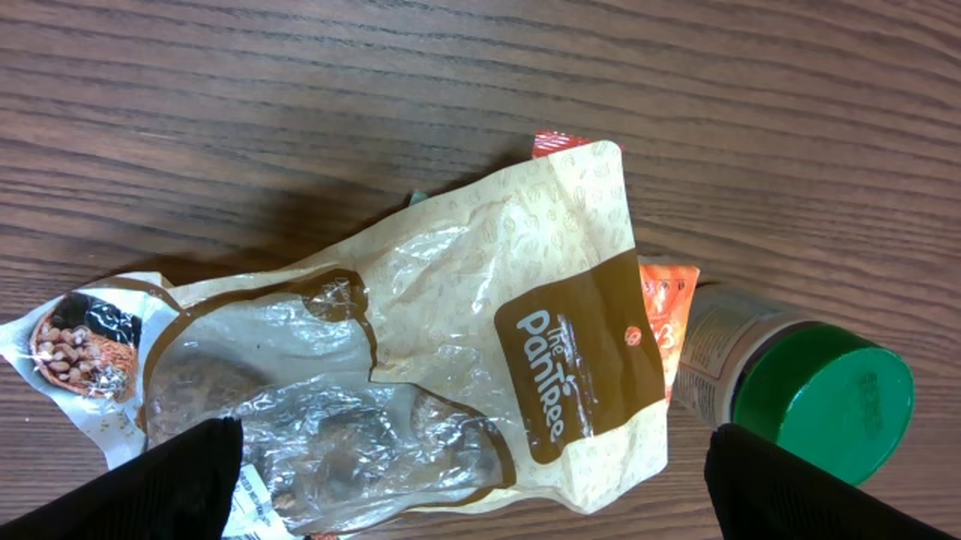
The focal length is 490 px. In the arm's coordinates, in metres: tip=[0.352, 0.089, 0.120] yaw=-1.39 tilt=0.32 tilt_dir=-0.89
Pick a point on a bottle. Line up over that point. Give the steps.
Bottle: at (783, 375)
Spot straight below the gripper: (413, 310)
Offset right in the picture ≈ 0.134 m
Offset up in the picture ≈ -0.030 m
Picture right, in the arm's axes = (cos(yaw), sin(yaw)) = (cos(-1.39), sin(-1.39)) = (0.180, -0.984)
Picture up, in the arm's axes = (-sin(yaw), cos(yaw)) = (0.984, 0.180)
Move = offset right × picture right + offset up × picture up = 0.134 × (0.180, -0.984) + (-0.030) × (0.984, 0.180) = (-0.005, -0.137) m
New position = tip + move = (0.352, 0.089) + (-0.005, -0.137) = (0.347, -0.048) m
Length of the move = √((-0.005)² + (-0.137)²) = 0.137 m
Lined up before the move (within 0.02 m)? 0.137 ≥ 0.02, so no
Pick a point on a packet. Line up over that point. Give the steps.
Packet: at (428, 362)
Spot straight below the gripper: (413, 310)
Offset right in the picture ≈ 0.004 m
Offset up in the picture ≈ -0.020 m
Picture right, in the arm's axes = (cos(yaw), sin(yaw)) = (cos(-1.39), sin(-1.39)) = (0.180, -0.984)
Picture up, in the arm's axes = (-sin(yaw), cos(yaw)) = (0.984, 0.180)
Move = offset right × picture right + offset up × picture up = 0.004 × (0.180, -0.984) + (-0.020) × (0.984, 0.180) = (-0.019, -0.008) m
New position = tip + move = (0.352, 0.089) + (-0.019, -0.008) = (0.333, 0.081) m
Length of the move = √((-0.019)² + (-0.008)²) = 0.021 m
Lined up before the move (within 0.02 m)? 0.021 ≥ 0.02, so no
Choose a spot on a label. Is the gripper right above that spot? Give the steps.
Label: at (578, 344)
Spot straight below the gripper: (413, 310)
Offset right in the picture ≈ 0.061 m
Offset up in the picture ≈ -0.018 m
Picture right, in the arm's axes = (cos(yaw), sin(yaw)) = (cos(-1.39), sin(-1.39)) = (0.180, -0.984)
Picture up, in the arm's axes = (-sin(yaw), cos(yaw)) = (0.984, 0.180)
Move = offset right × picture right + offset up × picture up = 0.061 × (0.180, -0.984) + (-0.018) × (0.984, 0.180) = (-0.007, -0.063) m
New position = tip + move = (0.352, 0.089) + (-0.007, -0.063) = (0.345, 0.026) m
Length of the move = √((-0.007)² + (-0.063)²) = 0.063 m
Lined up (within 0.02 m)? 0.063 ≥ 0.02, so no
